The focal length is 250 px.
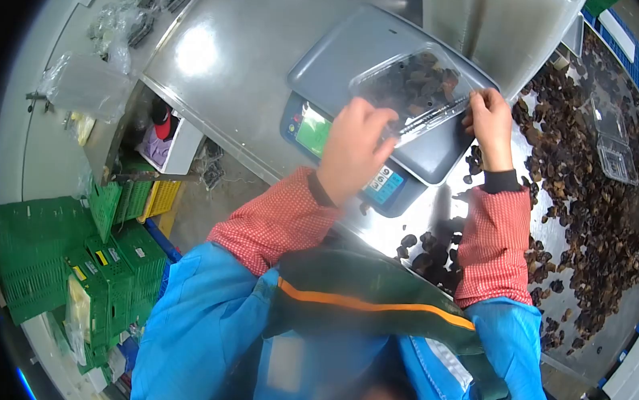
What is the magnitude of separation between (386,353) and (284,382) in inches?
3.57

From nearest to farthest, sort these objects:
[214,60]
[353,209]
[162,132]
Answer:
[353,209] → [214,60] → [162,132]

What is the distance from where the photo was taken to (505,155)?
0.841ft

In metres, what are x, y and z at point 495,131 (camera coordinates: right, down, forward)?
(0.228, -0.095, 0.257)

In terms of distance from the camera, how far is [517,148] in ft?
1.41

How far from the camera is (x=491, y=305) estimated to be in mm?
241

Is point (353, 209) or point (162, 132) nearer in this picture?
point (353, 209)

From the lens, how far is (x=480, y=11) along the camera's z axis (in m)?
0.25

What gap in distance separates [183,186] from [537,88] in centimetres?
181.6

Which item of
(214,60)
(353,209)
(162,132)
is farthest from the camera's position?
(162,132)

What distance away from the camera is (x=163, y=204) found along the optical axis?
1.40m

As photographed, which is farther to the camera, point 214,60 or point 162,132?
point 162,132

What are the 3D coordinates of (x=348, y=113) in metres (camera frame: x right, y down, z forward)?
(0.035, -0.113, 0.306)

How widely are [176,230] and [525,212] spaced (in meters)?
1.80

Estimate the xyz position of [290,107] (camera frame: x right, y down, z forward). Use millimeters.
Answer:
(-62, -184, 472)

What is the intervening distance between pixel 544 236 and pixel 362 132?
0.53 m

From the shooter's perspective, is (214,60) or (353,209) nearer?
(353,209)

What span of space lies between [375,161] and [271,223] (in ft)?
0.51

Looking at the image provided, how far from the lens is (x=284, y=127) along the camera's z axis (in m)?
0.51

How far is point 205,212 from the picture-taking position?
4.725ft

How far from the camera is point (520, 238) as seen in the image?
0.24 m

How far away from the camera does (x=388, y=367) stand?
160 mm

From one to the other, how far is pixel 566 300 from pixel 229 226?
2.710 feet
